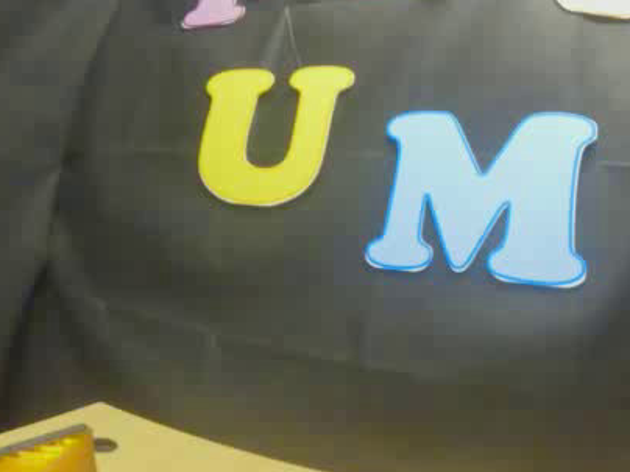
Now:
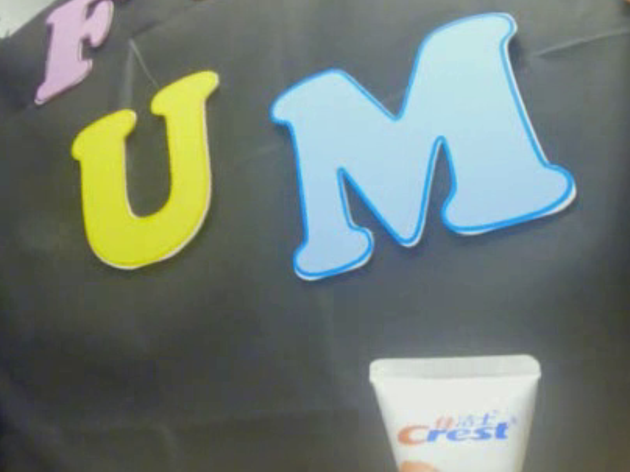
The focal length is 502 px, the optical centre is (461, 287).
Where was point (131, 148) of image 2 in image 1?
[262, 106]
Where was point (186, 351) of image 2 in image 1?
[254, 288]
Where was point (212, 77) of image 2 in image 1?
[350, 76]
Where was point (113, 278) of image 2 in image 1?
[209, 202]
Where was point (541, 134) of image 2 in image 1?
[579, 228]
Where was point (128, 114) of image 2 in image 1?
[267, 75]
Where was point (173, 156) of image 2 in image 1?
[297, 128]
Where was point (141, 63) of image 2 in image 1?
[290, 33]
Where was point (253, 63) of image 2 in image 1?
[386, 75]
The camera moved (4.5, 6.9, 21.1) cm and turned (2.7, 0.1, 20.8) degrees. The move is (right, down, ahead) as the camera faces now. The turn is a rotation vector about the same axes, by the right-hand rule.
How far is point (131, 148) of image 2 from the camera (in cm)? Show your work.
Match in image 1: (262, 106)
Lens distortion: too large to triangulate
Estimated depth ~ 65.4 cm
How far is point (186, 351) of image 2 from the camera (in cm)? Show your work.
Match in image 1: (254, 288)
Lens distortion: too large to triangulate
Estimated depth ~ 60.6 cm
